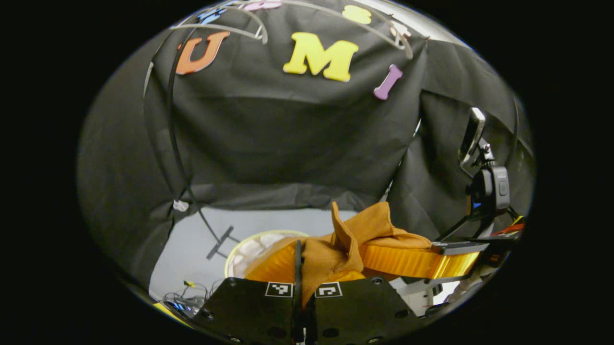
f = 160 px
From point 403,113, how far is the hamper @ 249,247? 106.4 cm.
Kindly provide the distance between point 324,120 and point 424,205. 75.4 cm.
I'm trying to figure out how much farther back point 365,189 is than the hamper @ 249,247. Any idea? 53.4 cm.
How far off is point 253,230 from point 365,189? 82.0 cm.
